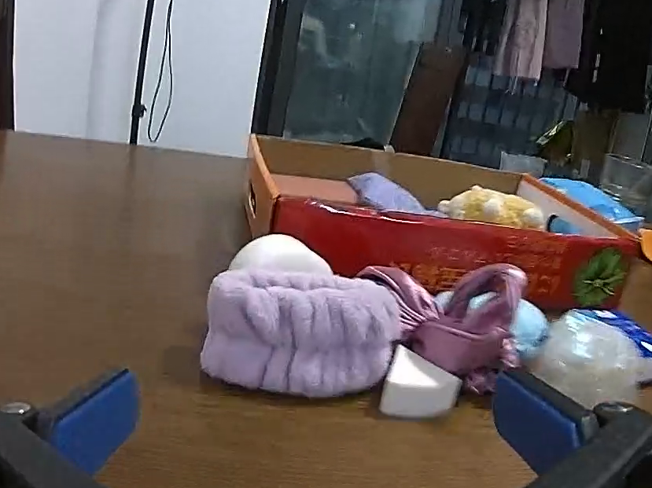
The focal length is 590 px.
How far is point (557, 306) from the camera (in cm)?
42.9
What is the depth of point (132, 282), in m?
0.385
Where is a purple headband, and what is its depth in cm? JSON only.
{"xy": [462, 342], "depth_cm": 30.2}
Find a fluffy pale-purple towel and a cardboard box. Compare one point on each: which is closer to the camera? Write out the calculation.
Fluffy pale-purple towel: at (309, 335), depth ~ 28.7 cm
Cardboard box: at (571, 270), depth ~ 41.5 cm
Depths: 28.7 < 41.5
Closer to the camera: fluffy pale-purple towel
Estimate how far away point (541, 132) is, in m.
3.726
